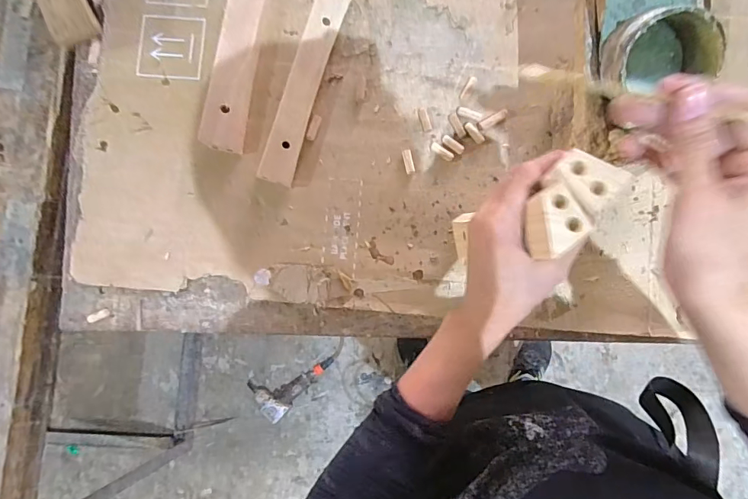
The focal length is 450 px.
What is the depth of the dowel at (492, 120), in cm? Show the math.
Edges: (479, 127), (507, 111)
Actual size ≈ 4.0 cm
Size in pixels = √((507 - 479)² + (127 - 111)²) = 32 px
Distance from the camera = focal length × actual size / size in pixels = 450 × 4.0 / 32 = 56.2 cm
